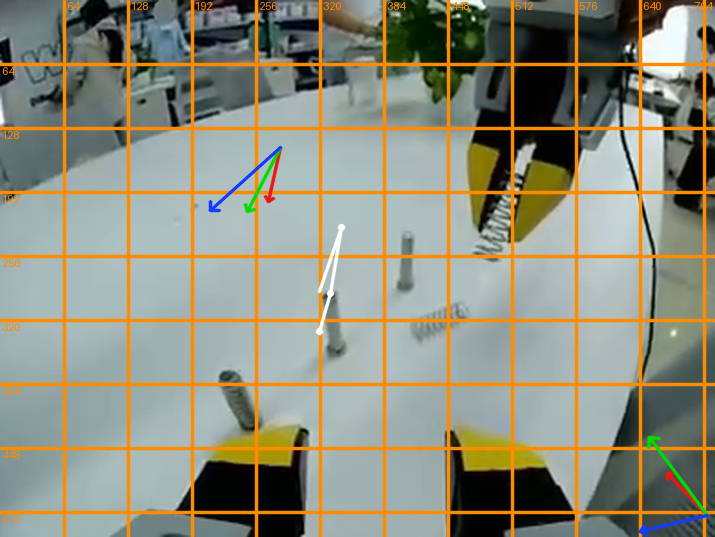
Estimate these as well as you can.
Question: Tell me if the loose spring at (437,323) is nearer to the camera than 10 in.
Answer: No

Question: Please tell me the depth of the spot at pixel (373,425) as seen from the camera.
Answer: Roughly 9.9 in.

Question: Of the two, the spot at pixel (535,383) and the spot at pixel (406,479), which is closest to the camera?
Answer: The closer one is the spot at pixel (406,479).

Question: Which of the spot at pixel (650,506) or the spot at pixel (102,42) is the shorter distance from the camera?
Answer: The spot at pixel (650,506), I think.

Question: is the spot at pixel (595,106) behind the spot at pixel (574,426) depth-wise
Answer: No

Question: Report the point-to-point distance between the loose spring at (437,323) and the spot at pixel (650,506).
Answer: Around 9.7 in.

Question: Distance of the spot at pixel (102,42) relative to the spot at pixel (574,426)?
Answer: Somewhere around 103.7 in.

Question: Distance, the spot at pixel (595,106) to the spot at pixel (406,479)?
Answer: Roughly 9.6 in.

